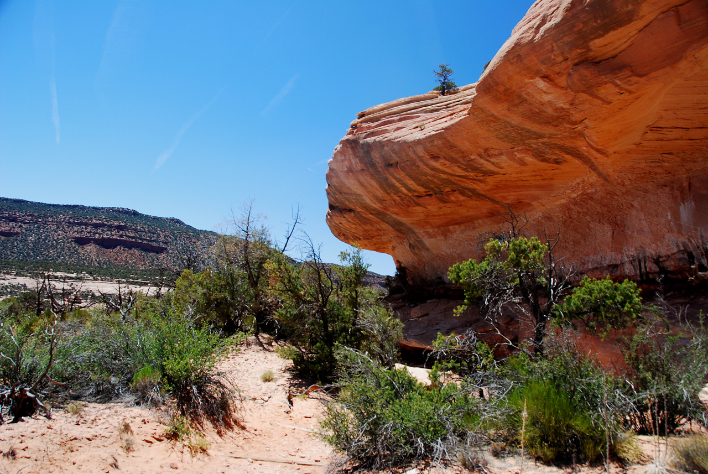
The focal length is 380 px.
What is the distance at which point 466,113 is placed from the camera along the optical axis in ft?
26.3

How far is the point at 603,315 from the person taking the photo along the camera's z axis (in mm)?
5914

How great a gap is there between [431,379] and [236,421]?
3.50 m

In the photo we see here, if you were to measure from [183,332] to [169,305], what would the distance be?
20.2ft

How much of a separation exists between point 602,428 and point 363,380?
313 centimetres

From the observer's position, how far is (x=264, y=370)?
31.8 ft

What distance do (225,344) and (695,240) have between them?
371 inches

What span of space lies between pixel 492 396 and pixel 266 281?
9.51m

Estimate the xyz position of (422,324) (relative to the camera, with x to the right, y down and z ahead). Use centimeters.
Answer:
(220, 282, 1206)

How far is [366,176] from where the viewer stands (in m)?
11.5

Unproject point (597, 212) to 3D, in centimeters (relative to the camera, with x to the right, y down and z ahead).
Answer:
(565, -56, 873)

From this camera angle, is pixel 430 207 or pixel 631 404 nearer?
pixel 631 404

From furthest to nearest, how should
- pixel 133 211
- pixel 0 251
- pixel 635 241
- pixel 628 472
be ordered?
pixel 133 211, pixel 0 251, pixel 635 241, pixel 628 472

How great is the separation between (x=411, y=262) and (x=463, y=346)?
8001 mm

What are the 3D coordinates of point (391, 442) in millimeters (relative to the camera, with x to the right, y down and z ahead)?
(484, 2623, 4816)

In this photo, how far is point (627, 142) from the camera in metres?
7.11

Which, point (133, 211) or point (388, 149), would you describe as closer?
point (388, 149)

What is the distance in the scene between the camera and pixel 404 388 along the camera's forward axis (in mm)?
5832

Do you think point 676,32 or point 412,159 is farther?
point 412,159

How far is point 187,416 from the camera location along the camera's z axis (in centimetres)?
604

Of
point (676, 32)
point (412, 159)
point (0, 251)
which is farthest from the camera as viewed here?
point (0, 251)

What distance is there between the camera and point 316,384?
888 centimetres

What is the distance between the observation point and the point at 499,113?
23.9 ft
